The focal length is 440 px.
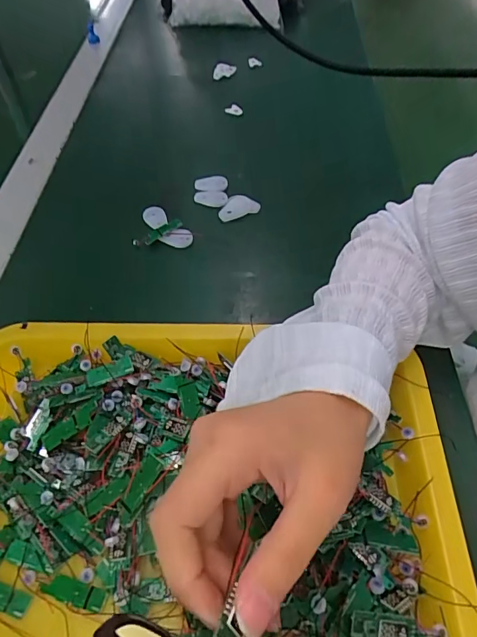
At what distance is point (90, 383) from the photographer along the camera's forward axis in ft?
1.033

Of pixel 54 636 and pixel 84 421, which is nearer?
pixel 54 636

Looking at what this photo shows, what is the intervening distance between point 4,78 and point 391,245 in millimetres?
1515

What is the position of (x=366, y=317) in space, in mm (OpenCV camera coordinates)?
(74, -1, 256)

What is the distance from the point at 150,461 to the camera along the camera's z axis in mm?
271

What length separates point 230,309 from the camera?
1.286ft

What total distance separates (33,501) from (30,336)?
4.88 inches

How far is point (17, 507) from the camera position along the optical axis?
280mm

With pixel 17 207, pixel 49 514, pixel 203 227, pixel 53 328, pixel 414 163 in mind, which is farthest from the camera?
pixel 414 163

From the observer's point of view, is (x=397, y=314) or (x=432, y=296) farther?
(x=432, y=296)

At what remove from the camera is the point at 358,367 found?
219 millimetres

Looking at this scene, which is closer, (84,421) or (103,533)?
(103,533)

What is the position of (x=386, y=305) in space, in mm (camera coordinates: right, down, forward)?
(91, -8, 273)

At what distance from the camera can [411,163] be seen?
99.4cm

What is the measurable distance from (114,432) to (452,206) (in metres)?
0.260

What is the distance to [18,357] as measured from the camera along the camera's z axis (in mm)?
341

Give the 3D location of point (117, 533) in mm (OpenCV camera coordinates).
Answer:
(-73, 130, 267)

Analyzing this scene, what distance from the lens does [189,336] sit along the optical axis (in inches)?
13.24

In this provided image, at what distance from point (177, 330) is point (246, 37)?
2.173 ft

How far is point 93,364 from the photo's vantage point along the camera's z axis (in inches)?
13.24

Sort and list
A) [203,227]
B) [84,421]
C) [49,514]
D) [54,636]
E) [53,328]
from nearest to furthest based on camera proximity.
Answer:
[54,636] → [49,514] → [84,421] → [53,328] → [203,227]

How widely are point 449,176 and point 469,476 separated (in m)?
0.194

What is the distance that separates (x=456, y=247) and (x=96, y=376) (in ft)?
0.839
